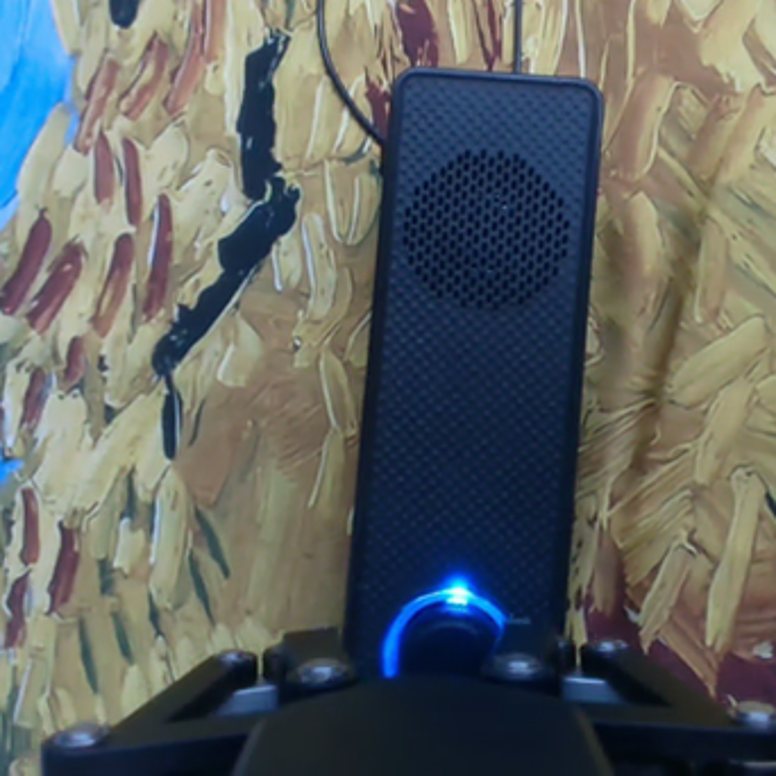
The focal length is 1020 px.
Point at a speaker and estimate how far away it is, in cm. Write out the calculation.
Position in the image: (488, 207)
Endpoints: (369, 369), (579, 385)
Size in the image = √((579 - 369)² + (385 - 369)²) = 211 px
Actual size ≈ 5.6 cm
Depth = focal length × actual size / size in the image = 1020 × 5.6 / 211 = 27.1 cm
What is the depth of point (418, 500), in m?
0.270
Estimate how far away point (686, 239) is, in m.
0.333
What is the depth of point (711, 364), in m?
0.332
